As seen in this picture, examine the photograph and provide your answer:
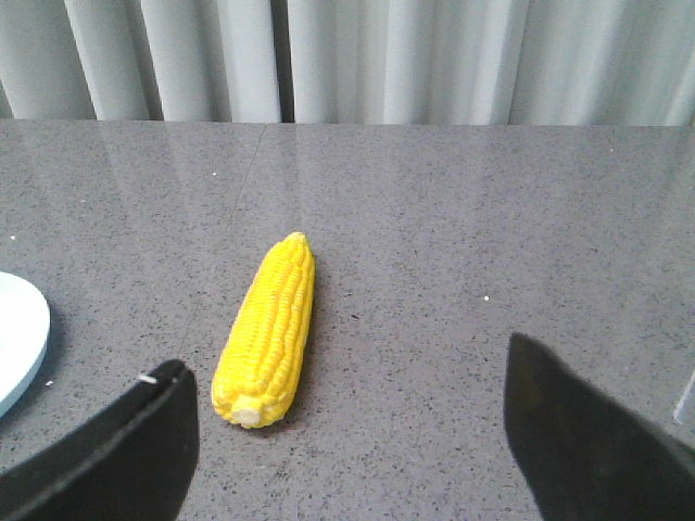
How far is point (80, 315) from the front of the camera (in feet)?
1.343

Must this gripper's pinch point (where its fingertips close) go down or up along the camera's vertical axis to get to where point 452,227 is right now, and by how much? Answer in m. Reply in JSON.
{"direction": "up", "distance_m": 0.051}

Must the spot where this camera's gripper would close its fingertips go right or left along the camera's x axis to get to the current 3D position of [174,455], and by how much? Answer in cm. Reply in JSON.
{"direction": "left", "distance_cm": 3.5}

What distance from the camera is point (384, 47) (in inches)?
25.66

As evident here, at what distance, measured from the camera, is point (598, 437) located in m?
0.080

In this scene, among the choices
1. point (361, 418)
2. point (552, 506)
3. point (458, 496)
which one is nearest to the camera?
point (552, 506)

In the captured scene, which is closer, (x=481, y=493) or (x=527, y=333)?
(x=481, y=493)

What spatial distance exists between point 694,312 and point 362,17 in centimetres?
46.5

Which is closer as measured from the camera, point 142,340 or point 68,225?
point 142,340

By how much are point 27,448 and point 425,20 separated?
0.568 meters

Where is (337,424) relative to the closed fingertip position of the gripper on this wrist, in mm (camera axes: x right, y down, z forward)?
(-7, 77, 214)

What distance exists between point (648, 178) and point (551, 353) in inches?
21.69

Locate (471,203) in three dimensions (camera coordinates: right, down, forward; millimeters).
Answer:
(128, -44, 535)

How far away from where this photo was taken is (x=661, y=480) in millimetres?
67

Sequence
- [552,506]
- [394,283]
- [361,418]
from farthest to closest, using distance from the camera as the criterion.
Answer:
[394,283]
[361,418]
[552,506]

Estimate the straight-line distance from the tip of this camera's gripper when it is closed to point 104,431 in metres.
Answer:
0.052

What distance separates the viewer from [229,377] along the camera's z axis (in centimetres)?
30.7

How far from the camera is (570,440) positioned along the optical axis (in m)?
0.088

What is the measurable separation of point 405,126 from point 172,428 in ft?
2.047

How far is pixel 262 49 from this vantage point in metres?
0.660

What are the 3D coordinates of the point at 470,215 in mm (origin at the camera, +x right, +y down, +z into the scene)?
(123, -32, 519)

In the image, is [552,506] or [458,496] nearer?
[552,506]

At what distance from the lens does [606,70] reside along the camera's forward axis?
0.658 meters

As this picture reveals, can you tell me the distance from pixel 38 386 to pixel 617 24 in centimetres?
67.8

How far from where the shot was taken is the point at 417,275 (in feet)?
1.465

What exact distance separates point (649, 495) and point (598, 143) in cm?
65.4

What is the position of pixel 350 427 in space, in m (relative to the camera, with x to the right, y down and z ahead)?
(0.004, 0.110, 0.329)
